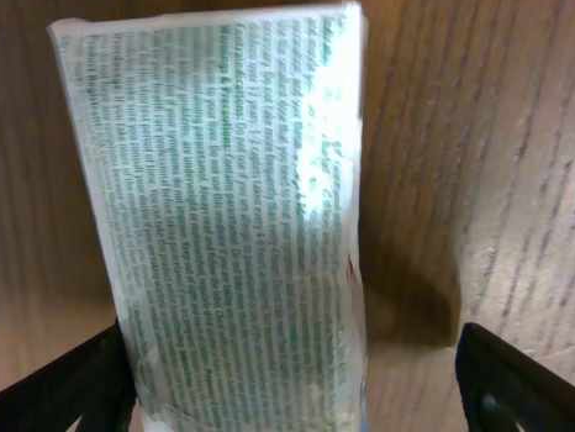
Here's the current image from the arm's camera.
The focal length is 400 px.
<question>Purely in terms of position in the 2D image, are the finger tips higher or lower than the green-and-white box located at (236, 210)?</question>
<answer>lower</answer>
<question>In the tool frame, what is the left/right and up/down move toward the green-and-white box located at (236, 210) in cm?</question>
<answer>1.1 left; 4.1 up</answer>
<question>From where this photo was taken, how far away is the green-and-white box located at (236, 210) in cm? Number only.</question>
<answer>7.1</answer>
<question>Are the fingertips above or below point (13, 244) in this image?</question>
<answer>below</answer>
